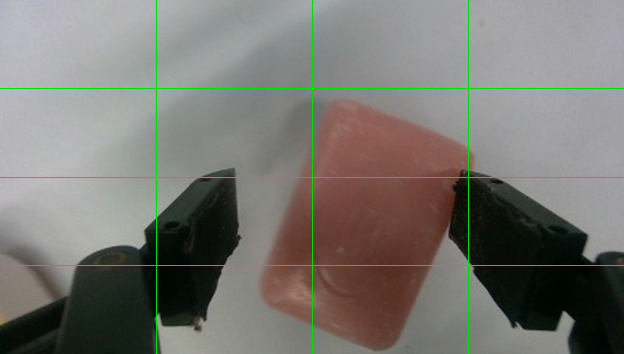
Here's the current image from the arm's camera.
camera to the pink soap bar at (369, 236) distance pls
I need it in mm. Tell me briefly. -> Maybe 105mm.
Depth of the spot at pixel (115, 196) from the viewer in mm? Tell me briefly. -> The camera is 139mm from the spot at pixel (115, 196).
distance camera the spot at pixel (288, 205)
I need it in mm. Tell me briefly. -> Roughly 136mm from the viewpoint.
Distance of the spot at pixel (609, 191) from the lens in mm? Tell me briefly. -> Approximately 129mm.
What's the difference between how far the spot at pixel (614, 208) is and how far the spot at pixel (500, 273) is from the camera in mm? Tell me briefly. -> By about 56mm.
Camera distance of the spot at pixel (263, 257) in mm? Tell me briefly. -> Close to 139mm.
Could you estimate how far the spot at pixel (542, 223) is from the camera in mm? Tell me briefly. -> Estimated at 63mm.
